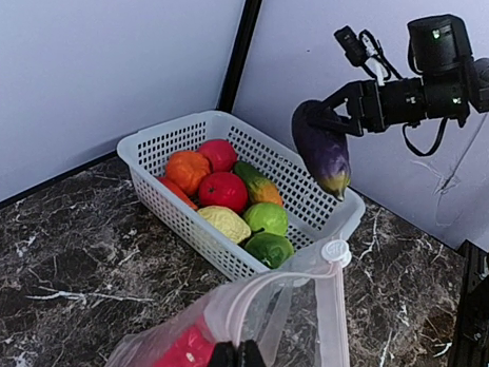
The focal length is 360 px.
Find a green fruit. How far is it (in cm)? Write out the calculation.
Location: (266, 217)
Opposite edges: (244, 215), (286, 220)
Apparent size = sqrt((286 - 244)^2 + (220 - 215)^2) = 42 px
Physical size ≈ 6.7 cm
Distance from the camera = focal length * physical size / apparent size = 360 * 6.7 / 42 = 57.4 cm
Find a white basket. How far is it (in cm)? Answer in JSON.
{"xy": [317, 217], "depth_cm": 61.7}
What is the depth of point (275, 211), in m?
0.553
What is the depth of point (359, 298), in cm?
52.8
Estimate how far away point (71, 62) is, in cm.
53.4
